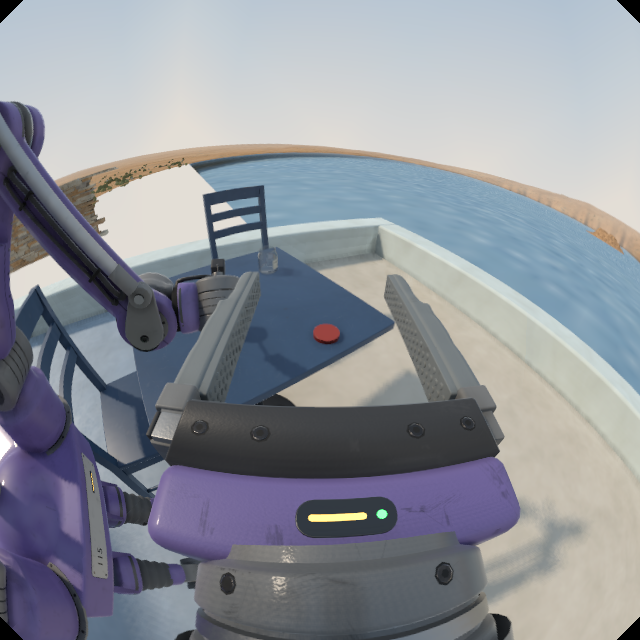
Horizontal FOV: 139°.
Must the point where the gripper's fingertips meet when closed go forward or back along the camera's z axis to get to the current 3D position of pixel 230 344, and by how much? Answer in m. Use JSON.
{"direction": "back", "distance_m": 0.064}

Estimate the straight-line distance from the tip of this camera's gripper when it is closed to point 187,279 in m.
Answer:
0.235

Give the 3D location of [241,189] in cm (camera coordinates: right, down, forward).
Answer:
(-49.3, -82.0, 146.4)

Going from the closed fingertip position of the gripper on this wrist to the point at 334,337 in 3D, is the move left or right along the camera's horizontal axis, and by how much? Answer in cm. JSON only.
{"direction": "right", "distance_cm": 3.5}

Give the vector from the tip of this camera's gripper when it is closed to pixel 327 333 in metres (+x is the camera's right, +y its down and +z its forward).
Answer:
(0.017, 0.058, 0.520)

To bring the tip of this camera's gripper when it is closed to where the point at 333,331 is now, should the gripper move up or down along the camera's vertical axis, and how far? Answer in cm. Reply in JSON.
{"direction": "down", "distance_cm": 5.3}

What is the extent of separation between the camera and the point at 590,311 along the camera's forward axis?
666.1 cm

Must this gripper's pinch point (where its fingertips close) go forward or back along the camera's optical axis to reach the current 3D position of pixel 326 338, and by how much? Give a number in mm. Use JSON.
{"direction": "forward", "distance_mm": 504}

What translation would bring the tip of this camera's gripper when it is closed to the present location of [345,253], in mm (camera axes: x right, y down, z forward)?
(289, -735, 2760)

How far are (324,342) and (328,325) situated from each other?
63mm

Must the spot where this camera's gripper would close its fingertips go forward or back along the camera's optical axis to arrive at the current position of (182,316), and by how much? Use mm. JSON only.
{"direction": "forward", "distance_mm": 124}

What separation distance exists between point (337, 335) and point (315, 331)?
5.9 cm

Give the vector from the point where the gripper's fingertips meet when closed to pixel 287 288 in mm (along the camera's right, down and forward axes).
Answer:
(-112, -84, 718)

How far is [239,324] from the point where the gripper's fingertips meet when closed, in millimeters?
68

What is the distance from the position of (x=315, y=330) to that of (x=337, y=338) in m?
0.063

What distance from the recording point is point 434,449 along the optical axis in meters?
0.052

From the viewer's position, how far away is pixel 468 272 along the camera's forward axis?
2042 mm

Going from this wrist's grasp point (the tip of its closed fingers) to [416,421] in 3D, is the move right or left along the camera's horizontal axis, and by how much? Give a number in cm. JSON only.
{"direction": "right", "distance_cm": 2.2}

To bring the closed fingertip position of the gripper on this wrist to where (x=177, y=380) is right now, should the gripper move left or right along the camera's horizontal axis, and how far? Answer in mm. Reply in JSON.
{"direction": "left", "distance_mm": 52}

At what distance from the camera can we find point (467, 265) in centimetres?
217.1
